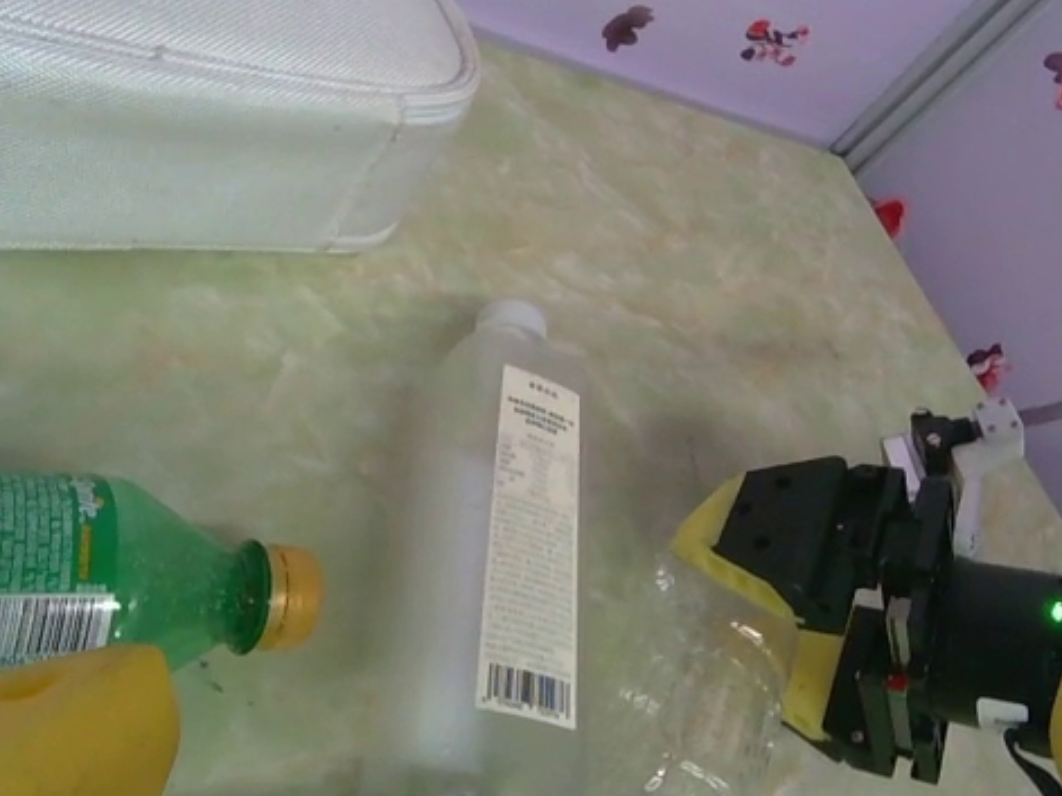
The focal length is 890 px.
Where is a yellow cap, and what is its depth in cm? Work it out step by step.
Location: (294, 605)
Edge pixels: (288, 645), (295, 549)
Apparent size = √((295 - 288)² + (645 - 549)²) = 96 px
Real size ≈ 2.7 cm
Distance from the camera = focal length · real size / apparent size = 890 · 2.7 / 96 = 25.0 cm
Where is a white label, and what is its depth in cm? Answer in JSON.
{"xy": [528, 598], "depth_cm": 27.0}
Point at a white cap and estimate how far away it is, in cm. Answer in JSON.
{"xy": [508, 312], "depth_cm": 36.7}
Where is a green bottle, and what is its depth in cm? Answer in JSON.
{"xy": [7, 567], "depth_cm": 19.3}
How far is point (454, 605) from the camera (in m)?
0.261
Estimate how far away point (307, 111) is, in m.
0.304
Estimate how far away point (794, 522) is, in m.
0.303
